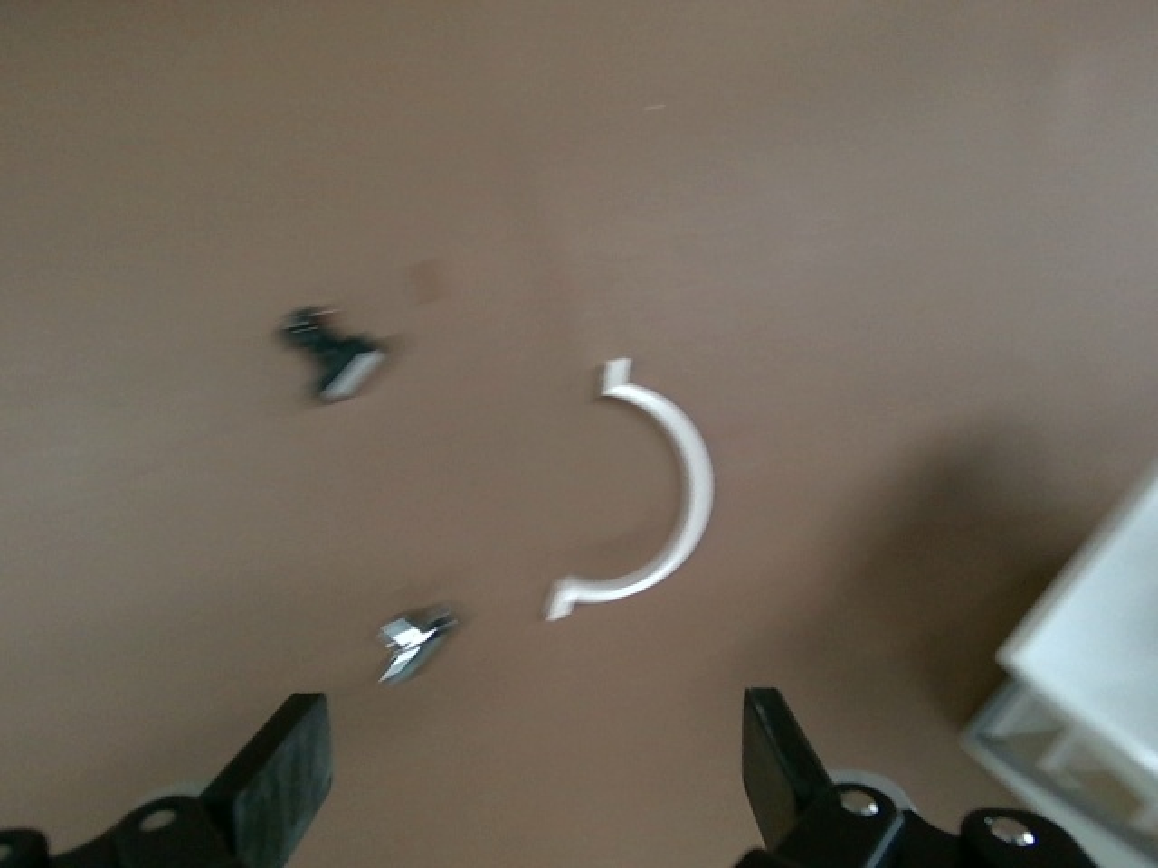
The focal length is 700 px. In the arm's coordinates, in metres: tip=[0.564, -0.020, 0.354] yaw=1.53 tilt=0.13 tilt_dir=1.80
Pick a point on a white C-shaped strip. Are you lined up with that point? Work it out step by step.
White C-shaped strip: at (572, 588)
Where the gripper would land: (511, 501)
Offset right in the image ≈ 0.043 m
Offset up in the image ≈ -0.064 m
Image right, in the arm's axes = (cos(yaw), sin(yaw)) = (cos(1.53), sin(1.53)) = (0.041, 0.999)
Image up, in the arm's axes = (-sin(yaw), cos(yaw)) = (-0.999, 0.041)
Move = offset right × image right + offset up × image up = 0.043 × (0.041, 0.999) + (-0.064) × (-0.999, 0.041) = (0.066, 0.040) m
New position = tip + move = (0.564, -0.020) + (0.066, 0.040) = (0.630, 0.020) m
Distance to move = √(0.066² + 0.040²) = 0.077 m
Lined up (within 0.02 m)? 0.077 ≥ 0.02, so no
